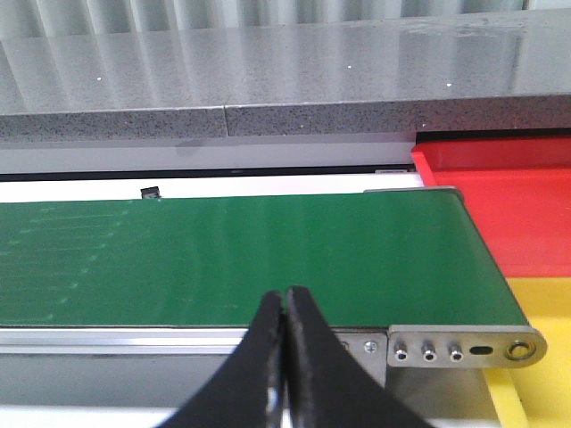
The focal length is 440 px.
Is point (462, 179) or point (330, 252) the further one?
point (462, 179)

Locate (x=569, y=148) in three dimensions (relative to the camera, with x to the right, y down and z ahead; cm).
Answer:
(32.2, -6.2, 49.7)

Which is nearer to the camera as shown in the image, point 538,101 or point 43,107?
point 538,101

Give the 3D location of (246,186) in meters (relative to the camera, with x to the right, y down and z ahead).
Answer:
(-0.044, -0.021, 0.542)

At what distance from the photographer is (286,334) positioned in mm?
91

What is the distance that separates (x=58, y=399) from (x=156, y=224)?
0.135 metres

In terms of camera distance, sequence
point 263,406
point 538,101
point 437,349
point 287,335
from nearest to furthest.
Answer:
point 263,406 → point 287,335 → point 437,349 → point 538,101

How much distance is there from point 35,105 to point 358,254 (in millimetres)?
486

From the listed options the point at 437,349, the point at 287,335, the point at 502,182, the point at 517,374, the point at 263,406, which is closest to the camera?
the point at 263,406

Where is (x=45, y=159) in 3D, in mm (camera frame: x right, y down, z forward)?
(-316, -59, 592)

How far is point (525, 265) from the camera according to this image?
370 mm

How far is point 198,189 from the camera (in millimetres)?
545

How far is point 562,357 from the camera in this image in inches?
11.51

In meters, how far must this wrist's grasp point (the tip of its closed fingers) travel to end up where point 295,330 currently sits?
0.027

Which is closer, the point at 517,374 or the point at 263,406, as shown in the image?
the point at 263,406

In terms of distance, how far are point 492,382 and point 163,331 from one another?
18.6 centimetres

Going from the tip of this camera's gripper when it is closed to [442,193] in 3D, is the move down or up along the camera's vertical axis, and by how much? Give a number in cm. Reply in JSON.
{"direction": "up", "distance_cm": 4.0}

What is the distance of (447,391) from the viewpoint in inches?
10.79

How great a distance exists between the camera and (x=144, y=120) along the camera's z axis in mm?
531

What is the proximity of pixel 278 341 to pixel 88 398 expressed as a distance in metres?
0.257

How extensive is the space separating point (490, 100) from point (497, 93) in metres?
0.016

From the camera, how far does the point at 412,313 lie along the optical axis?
0.806 feet

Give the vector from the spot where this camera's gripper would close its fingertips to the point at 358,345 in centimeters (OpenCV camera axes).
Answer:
(3.9, 4.6, 12.6)

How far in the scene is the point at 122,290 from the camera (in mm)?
282

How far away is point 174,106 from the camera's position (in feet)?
1.718

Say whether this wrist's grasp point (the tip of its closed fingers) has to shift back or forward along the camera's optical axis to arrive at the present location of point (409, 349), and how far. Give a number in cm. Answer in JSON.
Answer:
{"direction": "forward", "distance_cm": 12.0}

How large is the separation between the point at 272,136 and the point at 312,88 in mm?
81
